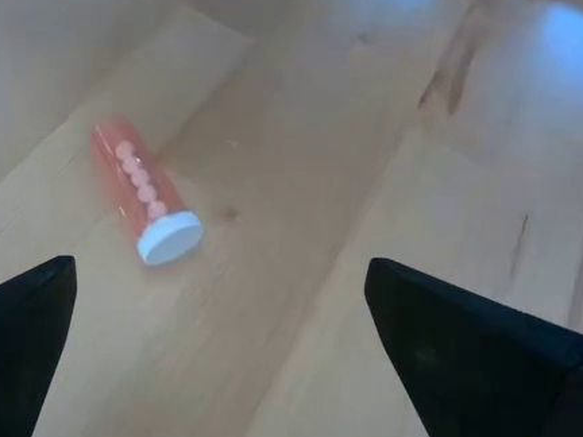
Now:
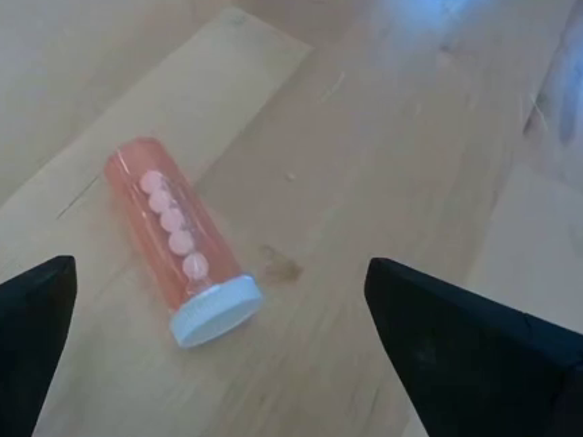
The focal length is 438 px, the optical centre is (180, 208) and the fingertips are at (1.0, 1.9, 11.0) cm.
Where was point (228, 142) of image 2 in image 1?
[184, 119]
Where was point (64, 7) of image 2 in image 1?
[50, 13]
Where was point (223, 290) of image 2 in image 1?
[175, 224]
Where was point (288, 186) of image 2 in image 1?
[230, 152]
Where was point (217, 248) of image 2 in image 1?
[172, 196]
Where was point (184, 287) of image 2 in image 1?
[146, 222]
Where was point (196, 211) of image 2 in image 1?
[157, 171]
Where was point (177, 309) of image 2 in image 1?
[141, 236]
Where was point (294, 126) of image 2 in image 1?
[237, 104]
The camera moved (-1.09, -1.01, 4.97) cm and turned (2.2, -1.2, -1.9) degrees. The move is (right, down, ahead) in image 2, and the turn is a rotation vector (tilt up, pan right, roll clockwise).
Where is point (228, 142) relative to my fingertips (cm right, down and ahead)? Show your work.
Match in image 1: (184, 119)
Lens distortion: small
Without the rotation = (184, 119) rotated by (-2.2, 1.2, 1.9) degrees = (196, 137)
Disparity in x = 196 − 228 = -32 px
Pixels from centre = 196 − 180 = 16 px
Depth = (focal length × move right − pixels from centre × move ahead) ÷ disparity = (438 × (-1.09) − 16 × 4.97) ÷ (-32) = (-477.42 − 79.52) ÷ (-32) = -556.94 ÷ (-32) = 17.4 cm
Right of the camera = (x − centre x) × depth ÷ focal length = (228 − 180) × 17.4 ÷ 438 = 1.9 cm
Down from the camera = (y − centre y) × depth ÷ focal length = (142 − 208) × 17.4 ÷ 438 = -2.6 cm
From the fingertips = (right, down, depth) − fingertips = (1.9, -2.6, 17.4) − (1.0, 1.9, 11.0) = (0.9, -4.5, 6.4) cm
Is that point where the fingertips would close? no
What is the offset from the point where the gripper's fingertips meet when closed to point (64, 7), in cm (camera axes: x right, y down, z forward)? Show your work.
Match in image 1: (50, 13)
Lens distortion: small
Without the rotation = (50, 13) rotated by (-2.2, 1.2, 1.9) degrees = (68, 30)
Disparity in y = 30 − 7 = 23 px
Pixels from centre = 30 − 208 = -178 px
Depth = (focal length × move down − pixels from centre × move ahead) ÷ disparity = (438 × (-1.01) − (-178) × 4.97) ÷ 23 = (-442.38 − (-884.66)) ÷ 23 = 442.28 ÷ 23 = 19.2 cm
Right of the camera = (x − centre x) × depth ÷ focal length = (64 − 180) × 19.2 ÷ 438 = -5.1 cm
Down from the camera = (y − centre y) × depth ÷ focal length = (7 − 208) × 19.2 ÷ 438 = -8.8 cm
From the fingertips = (right, down, depth) − fingertips = (-5.1, -8.8, 19.2) − (1.0, 1.9, 11.0) = (-6.1, -10.7, 8.2) cm
Is that point where the fingertips would close? no
